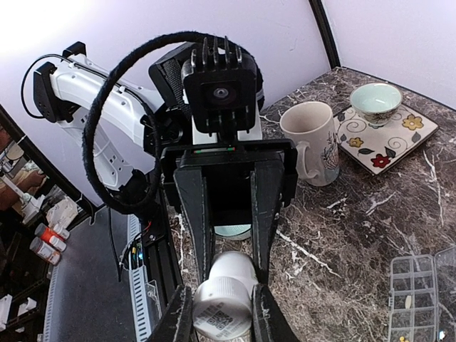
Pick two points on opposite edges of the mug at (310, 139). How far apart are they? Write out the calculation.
Real span: about 15.7 cm
Edge pixels: (303, 102), (319, 186)
Span in the image = sqrt((319 - 303)^2 + (186 - 102)^2) = 86 px
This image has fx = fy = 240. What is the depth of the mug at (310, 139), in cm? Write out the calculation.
Distance = focal length * real span / span in the image = 240 * 15.7 / 86 = 43.8 cm
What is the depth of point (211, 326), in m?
0.080
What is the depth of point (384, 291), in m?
0.257
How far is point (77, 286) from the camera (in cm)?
54.2
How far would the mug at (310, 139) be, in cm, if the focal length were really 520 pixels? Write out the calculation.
Distance = focal length * real span / span in the image = 520 * 15.7 / 86 = 94.9 cm
